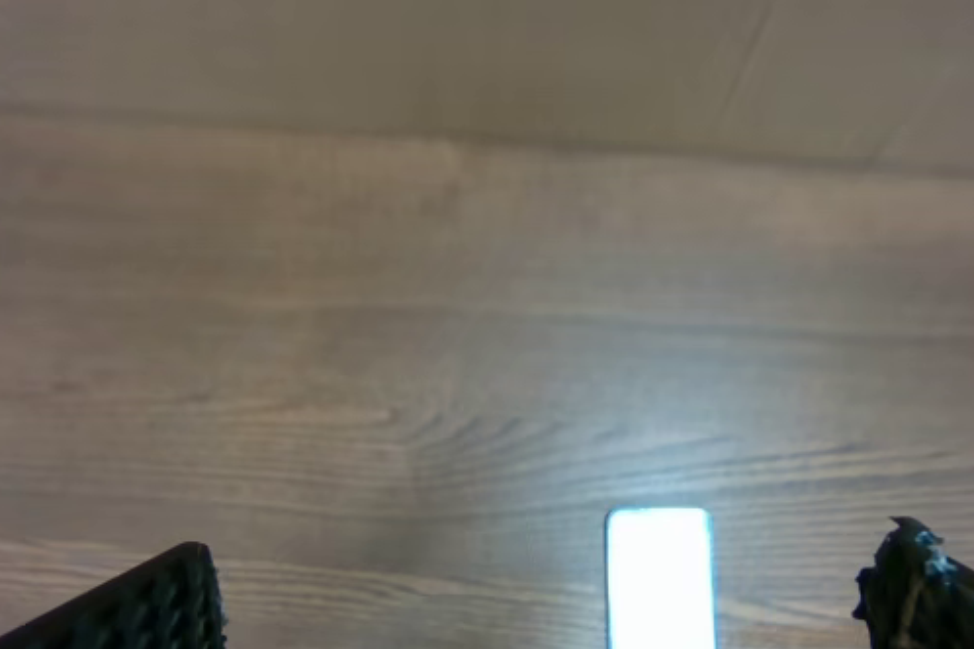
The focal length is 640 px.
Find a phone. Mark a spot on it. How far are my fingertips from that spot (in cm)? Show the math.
Where the fingertips would meet: at (521, 578), depth ≈ 9.5 cm
Phone: at (658, 538), depth ≈ 47.3 cm
Ahead = object depth − fingertip depth = 47.3 − 9.5 = 37.8 cm
Right of the fingertips ≈ 9.8 cm
Down from the fingertips ≈ 10.4 cm
Straight-line distance = √(ahead² + right² + down²) = √(37.8² + 9.8² + 10.4²) = 40.4 cm
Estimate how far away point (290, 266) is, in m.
0.544
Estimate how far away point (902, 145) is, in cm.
53.8
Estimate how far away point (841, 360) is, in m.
0.521
